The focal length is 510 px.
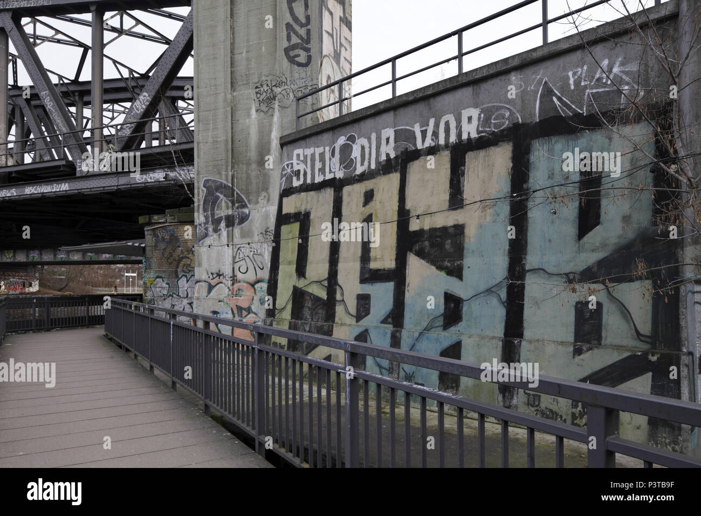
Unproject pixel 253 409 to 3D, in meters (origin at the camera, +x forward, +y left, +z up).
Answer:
(4.96, 0.95, -1.49)

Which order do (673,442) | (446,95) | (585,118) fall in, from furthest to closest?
(446,95) → (585,118) → (673,442)

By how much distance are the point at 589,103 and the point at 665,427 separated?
12.6 ft

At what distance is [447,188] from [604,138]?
243cm

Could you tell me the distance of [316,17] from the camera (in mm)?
12352

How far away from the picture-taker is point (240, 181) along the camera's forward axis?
1283cm

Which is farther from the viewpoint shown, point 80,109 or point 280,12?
point 80,109

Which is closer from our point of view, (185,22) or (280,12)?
(280,12)

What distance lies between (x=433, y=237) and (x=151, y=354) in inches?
212

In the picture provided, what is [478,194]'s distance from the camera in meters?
7.47

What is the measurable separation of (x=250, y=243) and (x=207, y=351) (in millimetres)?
6429

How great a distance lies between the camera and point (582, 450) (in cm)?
533

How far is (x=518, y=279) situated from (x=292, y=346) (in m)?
5.33

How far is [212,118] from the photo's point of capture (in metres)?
13.4

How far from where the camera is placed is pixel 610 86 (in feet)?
19.9

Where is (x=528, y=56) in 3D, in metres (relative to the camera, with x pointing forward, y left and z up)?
(6.96, -2.44, 2.76)

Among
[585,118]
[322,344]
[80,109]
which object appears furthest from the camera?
[80,109]

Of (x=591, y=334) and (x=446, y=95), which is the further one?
(x=446, y=95)

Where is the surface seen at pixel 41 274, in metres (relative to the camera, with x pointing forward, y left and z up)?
(48.12, 29.37, -1.56)

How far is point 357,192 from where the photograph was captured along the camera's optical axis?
9695 millimetres

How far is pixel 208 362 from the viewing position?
20.1ft

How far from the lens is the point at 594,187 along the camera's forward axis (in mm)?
6164
